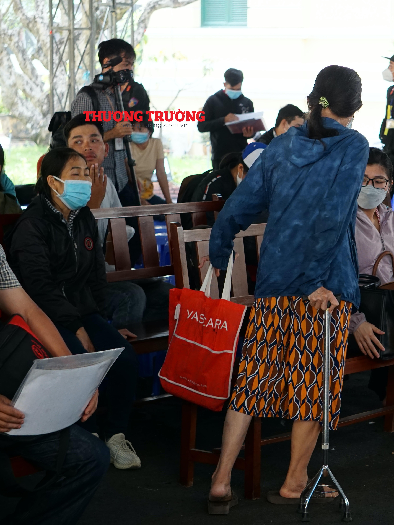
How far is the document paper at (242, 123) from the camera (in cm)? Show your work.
Edges: (225, 125), (262, 121)
Actual size ≈ 30.9 cm
Size in pixels = sqrt((262 - 225)^2 + (125 - 121)^2) = 37 px
Focal length ≈ 1790 px
Depth = focal length * actual size / size in pixels = 1790 * 30.9 / 37 = 1494.9 cm
